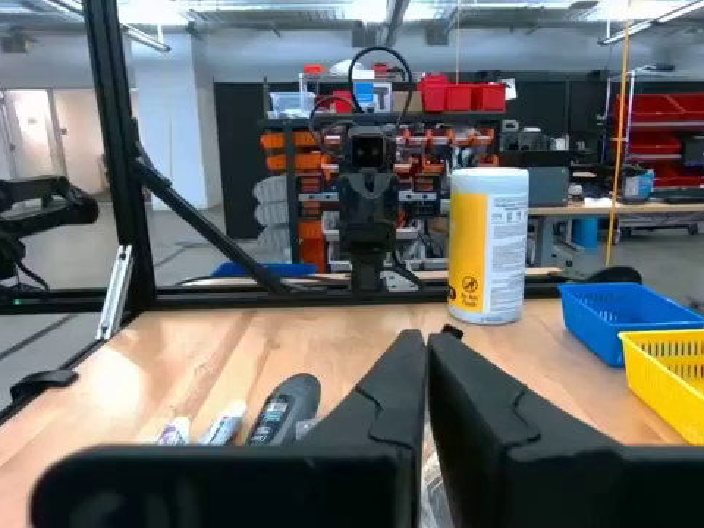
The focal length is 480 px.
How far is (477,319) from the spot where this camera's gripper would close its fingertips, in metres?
0.581

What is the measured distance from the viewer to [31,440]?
45.0 cm

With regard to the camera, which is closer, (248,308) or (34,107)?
(248,308)

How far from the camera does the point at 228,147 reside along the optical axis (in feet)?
13.023

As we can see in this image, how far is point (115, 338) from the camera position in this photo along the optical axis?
2.179 feet

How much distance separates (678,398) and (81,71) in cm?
510.3

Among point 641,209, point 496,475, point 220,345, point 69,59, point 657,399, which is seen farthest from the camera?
point 69,59

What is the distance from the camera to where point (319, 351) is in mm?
606

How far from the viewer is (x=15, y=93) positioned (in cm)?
433.0

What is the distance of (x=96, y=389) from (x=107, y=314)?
0.569 ft

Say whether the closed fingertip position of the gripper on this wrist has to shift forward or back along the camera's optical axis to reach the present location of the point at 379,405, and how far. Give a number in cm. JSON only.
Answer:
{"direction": "back", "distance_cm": 3.8}

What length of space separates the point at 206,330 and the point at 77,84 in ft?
15.152

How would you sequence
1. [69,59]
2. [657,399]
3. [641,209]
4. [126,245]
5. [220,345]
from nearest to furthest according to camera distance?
[657,399]
[220,345]
[126,245]
[641,209]
[69,59]

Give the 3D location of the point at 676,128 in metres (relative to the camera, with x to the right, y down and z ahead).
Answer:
(2.113, -0.882, 3.024)

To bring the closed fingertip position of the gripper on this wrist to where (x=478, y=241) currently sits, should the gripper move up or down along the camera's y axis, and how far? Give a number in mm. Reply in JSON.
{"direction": "up", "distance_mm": 50}

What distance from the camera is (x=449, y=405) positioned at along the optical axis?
0.084m

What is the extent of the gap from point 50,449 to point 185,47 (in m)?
4.621

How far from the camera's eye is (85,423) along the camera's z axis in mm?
472

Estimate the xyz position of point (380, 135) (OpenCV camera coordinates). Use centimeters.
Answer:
(3.6, -15.8, 59.8)

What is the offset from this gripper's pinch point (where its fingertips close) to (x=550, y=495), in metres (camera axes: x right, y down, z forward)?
(0.004, 0.004, -0.061)

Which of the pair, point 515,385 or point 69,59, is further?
point 69,59

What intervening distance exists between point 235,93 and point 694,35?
406.6cm

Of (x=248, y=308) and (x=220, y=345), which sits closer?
(x=220, y=345)

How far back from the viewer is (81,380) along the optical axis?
55.4 cm

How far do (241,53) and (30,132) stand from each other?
6.532 ft

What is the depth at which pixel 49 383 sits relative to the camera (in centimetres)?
54.4

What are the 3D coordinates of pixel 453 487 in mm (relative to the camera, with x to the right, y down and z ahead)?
(18, 39, 83)
